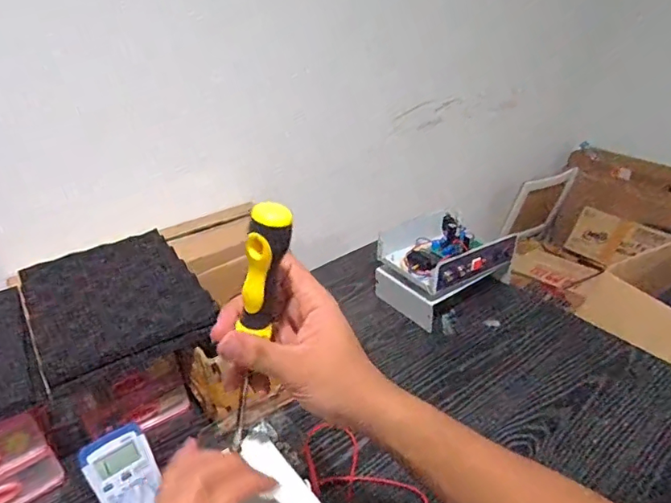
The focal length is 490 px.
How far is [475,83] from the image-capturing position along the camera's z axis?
198.7cm

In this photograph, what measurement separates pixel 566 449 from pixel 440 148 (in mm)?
1648

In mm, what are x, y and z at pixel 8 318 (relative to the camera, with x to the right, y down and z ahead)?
(-405, 83, 604)

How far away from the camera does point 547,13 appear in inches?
58.78

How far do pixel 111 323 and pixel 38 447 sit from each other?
0.531ft

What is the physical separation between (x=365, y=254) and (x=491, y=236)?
1.53 metres

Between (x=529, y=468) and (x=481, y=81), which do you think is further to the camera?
(x=481, y=81)

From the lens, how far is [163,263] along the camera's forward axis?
68.0 cm

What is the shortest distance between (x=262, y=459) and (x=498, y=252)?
60.3 centimetres

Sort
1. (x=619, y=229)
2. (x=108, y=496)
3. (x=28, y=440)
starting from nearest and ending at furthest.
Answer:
(x=108, y=496), (x=28, y=440), (x=619, y=229)

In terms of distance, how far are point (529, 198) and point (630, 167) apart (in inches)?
14.29

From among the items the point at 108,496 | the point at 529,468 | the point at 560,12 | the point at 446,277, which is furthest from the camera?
the point at 560,12

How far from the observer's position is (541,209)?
6.105 ft

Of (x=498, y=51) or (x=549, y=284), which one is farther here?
(x=498, y=51)

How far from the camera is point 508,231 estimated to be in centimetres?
199.3

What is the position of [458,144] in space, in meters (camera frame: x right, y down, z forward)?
(0.531, -0.464, 2.110)

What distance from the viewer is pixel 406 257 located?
83.7cm

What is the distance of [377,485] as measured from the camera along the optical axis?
1.896ft

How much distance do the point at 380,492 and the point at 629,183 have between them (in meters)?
1.69

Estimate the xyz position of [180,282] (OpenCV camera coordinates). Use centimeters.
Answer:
(-21.0, 4.2, 66.1)

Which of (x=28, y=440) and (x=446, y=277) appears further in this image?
(x=446, y=277)

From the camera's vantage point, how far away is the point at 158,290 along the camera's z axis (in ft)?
2.15

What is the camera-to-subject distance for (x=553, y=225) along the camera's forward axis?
1.87 m
